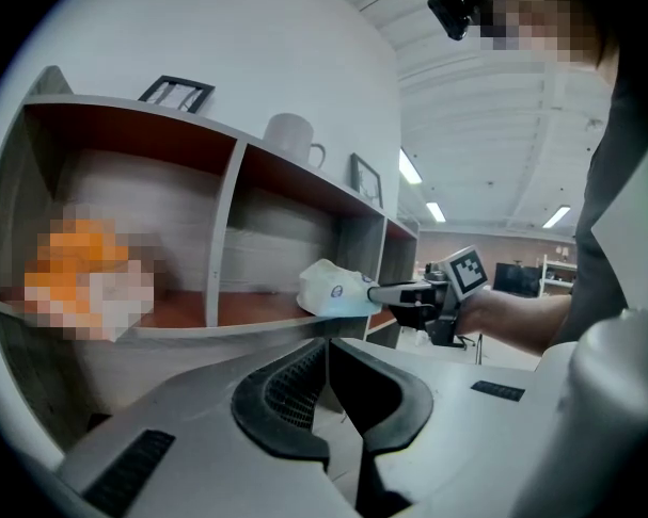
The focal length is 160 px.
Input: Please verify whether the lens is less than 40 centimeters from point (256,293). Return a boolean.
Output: true
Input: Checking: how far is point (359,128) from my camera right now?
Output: 45.0 centimeters
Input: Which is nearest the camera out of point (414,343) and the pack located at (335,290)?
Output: the pack located at (335,290)
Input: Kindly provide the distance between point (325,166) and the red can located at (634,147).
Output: no red can in view
